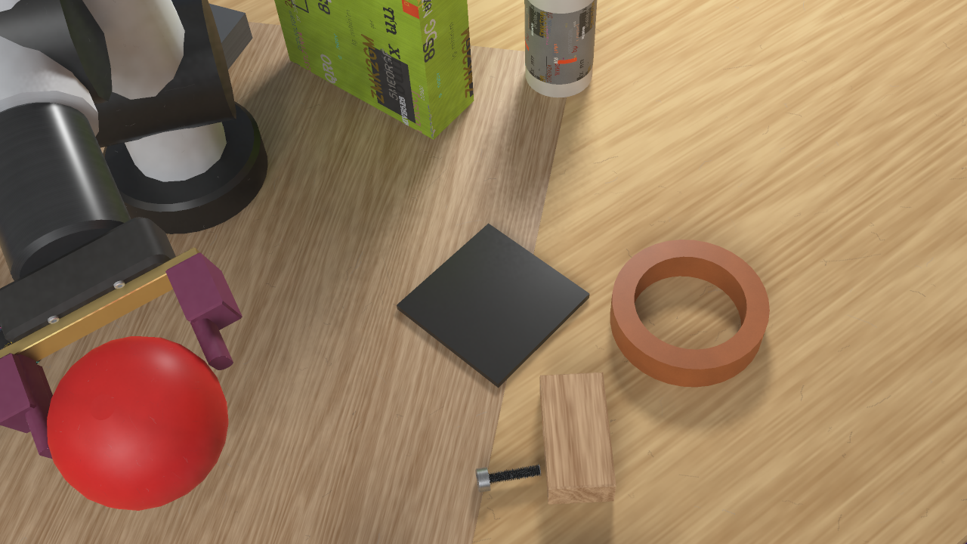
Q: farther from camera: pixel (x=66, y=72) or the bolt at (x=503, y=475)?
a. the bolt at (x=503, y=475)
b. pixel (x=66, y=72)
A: a.
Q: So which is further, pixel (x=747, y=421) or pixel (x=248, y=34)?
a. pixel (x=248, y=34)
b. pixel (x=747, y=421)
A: a.
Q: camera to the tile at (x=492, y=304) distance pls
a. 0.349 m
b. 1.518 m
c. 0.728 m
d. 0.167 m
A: c.
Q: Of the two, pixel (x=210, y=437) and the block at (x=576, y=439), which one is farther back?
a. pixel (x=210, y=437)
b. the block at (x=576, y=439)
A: b.
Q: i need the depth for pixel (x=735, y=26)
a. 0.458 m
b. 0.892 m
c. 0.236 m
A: b.
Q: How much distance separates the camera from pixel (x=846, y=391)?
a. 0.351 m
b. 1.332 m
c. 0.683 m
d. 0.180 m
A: c.
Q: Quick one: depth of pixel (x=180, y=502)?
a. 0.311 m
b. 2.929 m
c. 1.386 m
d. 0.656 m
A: d.
